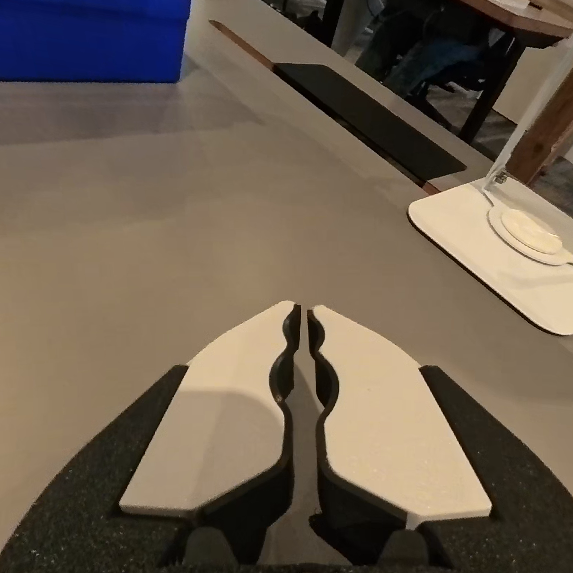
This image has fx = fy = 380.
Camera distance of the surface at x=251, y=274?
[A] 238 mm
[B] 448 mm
[A] 238 mm
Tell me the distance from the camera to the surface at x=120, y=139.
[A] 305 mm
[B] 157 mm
[A] 305 mm
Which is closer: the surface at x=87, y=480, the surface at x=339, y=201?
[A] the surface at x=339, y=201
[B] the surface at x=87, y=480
[B] the surface at x=87, y=480
